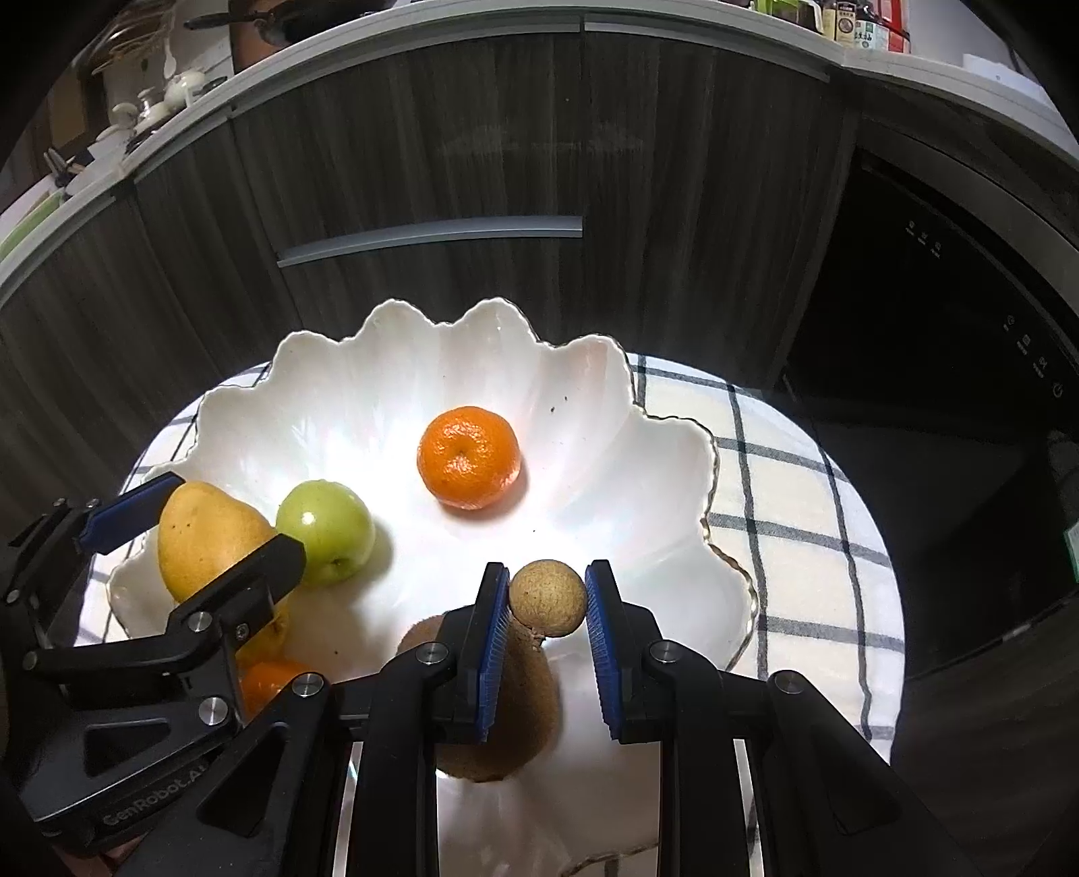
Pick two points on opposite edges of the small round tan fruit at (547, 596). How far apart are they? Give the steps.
True size ≈ 2.3 cm
Edge pixels: (545, 559), (550, 638)
Size in the image = √((550 - 545)² + (638 - 559)²) = 79 px
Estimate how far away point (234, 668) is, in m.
0.070
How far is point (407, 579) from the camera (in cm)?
18.7
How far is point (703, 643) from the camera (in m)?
0.115
